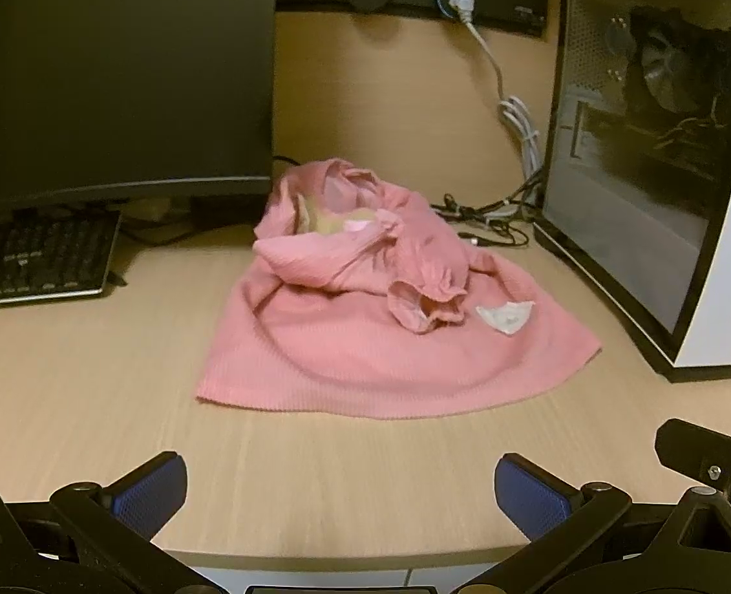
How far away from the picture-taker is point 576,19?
50.7 centimetres

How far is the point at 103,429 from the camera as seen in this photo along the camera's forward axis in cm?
29.7

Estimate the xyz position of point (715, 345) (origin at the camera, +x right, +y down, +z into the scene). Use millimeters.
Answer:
(319, 35, 359)

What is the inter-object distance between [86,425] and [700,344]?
0.503 metres

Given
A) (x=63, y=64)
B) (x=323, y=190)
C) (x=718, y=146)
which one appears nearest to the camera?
(x=718, y=146)

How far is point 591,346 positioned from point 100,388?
0.424 meters

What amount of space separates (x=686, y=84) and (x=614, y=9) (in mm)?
156

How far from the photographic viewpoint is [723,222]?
30.6 cm

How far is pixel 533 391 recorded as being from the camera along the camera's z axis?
0.364m

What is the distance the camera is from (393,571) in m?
0.228

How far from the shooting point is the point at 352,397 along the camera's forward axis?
1.091 feet

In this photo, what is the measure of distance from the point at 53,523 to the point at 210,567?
0.177m

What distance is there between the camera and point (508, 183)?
70.7 cm

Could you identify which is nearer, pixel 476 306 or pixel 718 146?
pixel 718 146

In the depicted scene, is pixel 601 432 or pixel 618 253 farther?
pixel 618 253

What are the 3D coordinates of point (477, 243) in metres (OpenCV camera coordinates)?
(0.145, -0.071, 0.624)

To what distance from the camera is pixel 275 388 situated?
1.073ft

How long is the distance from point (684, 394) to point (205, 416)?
40.5cm

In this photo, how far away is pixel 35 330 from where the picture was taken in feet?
1.305

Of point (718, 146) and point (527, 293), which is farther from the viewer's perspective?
point (527, 293)

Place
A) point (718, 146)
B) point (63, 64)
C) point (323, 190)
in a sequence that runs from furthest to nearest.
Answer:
point (323, 190) > point (63, 64) > point (718, 146)

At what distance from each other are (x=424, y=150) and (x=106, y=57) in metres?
0.443

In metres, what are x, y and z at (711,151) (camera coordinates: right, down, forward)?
(0.287, -0.128, 0.318)
